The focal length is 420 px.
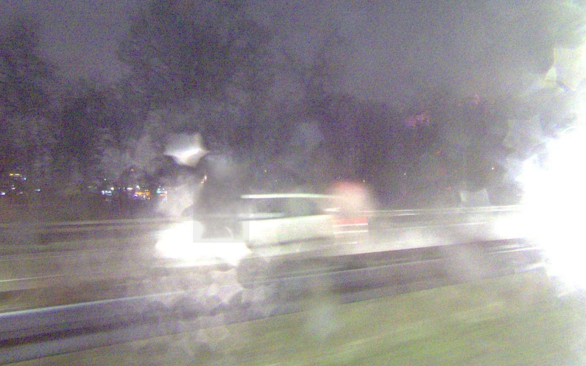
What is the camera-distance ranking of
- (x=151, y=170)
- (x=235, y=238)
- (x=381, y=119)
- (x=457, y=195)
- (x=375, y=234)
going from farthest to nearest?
(x=381, y=119) > (x=151, y=170) > (x=457, y=195) > (x=375, y=234) > (x=235, y=238)

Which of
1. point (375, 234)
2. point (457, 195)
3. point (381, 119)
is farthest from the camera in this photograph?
point (381, 119)

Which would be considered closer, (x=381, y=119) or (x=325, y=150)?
(x=325, y=150)

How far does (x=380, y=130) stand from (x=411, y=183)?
81.1ft

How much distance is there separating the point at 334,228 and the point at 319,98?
20.1 meters

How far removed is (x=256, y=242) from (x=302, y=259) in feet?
4.42

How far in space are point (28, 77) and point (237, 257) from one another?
24.1m

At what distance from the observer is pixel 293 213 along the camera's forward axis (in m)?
8.52

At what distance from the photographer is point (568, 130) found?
37.8 meters

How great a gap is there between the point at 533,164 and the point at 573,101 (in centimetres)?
642

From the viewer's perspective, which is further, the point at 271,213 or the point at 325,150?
the point at 325,150

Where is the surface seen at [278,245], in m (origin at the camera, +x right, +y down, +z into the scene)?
(-0.29, 1.18, 8.34)

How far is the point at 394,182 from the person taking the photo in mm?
25645

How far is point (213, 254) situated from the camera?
8.41 meters

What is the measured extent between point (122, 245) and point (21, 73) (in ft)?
70.2

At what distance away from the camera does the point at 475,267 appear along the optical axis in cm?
508

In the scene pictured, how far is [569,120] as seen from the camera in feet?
121

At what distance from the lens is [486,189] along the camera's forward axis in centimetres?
3350

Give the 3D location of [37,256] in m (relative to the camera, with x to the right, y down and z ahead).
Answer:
(-6.41, 1.77, 10.14)

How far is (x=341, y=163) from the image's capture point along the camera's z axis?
28.4 m

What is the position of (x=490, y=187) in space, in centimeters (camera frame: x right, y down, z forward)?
(1479, 37, 3319)

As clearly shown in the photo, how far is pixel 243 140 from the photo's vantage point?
110 ft

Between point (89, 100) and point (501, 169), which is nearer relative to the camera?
point (89, 100)
